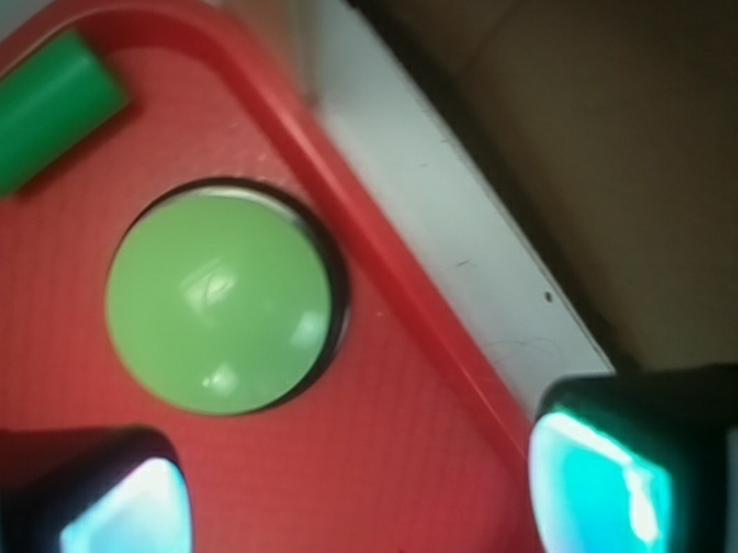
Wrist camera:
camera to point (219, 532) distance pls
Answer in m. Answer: 0.180 m
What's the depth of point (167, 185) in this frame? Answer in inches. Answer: 6.6 in
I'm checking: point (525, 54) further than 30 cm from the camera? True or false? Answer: False
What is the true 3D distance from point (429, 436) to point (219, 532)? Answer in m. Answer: 0.093 m
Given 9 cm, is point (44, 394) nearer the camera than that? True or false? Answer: False
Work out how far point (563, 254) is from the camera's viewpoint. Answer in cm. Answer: 18.8 cm
